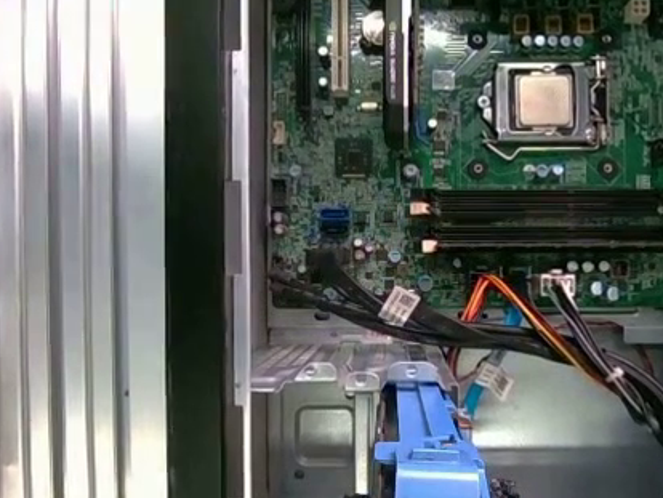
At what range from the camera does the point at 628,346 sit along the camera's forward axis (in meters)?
0.359

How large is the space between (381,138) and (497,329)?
0.428 feet

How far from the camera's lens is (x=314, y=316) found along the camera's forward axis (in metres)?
0.374

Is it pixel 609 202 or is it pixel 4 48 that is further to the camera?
pixel 4 48

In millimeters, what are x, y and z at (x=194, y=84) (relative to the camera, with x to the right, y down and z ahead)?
(-44, -54, 215)

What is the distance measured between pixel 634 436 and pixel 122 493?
314 mm

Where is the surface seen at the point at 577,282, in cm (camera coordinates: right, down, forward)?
(14.0, 1.9, 34.8)

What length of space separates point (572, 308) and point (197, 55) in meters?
0.213

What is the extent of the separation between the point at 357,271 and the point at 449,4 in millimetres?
163

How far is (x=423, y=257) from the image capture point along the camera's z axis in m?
0.359

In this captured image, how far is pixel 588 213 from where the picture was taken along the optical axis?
0.348m

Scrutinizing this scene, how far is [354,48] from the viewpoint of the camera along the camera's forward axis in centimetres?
36.6

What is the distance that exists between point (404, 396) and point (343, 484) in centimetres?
20.6

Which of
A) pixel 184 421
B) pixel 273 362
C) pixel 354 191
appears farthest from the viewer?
pixel 354 191

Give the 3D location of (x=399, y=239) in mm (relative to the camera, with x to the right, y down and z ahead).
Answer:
(39, -5, 361)

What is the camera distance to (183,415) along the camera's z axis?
0.690ft

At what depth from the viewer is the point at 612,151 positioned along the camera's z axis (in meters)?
0.353

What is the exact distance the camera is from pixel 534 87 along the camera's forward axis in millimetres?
355

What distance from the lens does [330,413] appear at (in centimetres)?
37.8

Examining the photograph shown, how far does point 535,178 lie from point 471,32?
0.300 ft

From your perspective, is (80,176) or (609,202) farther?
(80,176)

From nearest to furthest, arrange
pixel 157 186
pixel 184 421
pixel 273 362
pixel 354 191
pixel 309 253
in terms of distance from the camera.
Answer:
pixel 184 421 → pixel 273 362 → pixel 309 253 → pixel 354 191 → pixel 157 186

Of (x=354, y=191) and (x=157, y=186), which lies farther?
(x=157, y=186)
